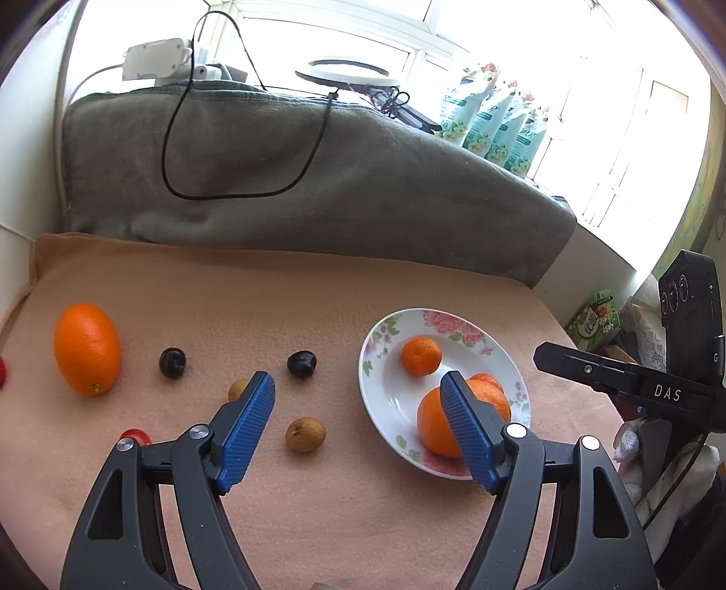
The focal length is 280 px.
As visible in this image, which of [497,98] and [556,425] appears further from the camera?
[497,98]

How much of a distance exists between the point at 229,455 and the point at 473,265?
443mm

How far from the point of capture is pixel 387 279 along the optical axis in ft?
1.172

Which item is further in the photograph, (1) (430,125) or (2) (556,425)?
(1) (430,125)

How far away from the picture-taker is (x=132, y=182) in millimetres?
220

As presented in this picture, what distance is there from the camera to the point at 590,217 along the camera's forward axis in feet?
4.584

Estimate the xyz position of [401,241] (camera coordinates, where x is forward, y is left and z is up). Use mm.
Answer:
(355, -57, 78)

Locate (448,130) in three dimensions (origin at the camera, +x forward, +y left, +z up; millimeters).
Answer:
(440, -171, 325)

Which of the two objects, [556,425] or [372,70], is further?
[372,70]

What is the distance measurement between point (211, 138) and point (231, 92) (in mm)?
50

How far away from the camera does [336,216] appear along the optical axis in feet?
0.967

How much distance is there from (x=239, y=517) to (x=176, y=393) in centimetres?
10.5

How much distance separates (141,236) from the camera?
0.846 feet

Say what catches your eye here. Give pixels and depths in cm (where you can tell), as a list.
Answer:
- peach-cloth tabletop (317, 291): 30.7 cm
- big orange (431, 427): 17.6 cm
- red fruit (2, 372)
- plate (385, 400): 21.5 cm
- cherry tomato (136, 437)
- mandarin (492, 380)

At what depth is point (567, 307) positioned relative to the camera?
623 millimetres

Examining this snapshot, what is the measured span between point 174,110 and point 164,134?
0.034 metres

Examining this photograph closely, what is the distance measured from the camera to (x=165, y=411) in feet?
0.524

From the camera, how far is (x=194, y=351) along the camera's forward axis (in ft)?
0.678
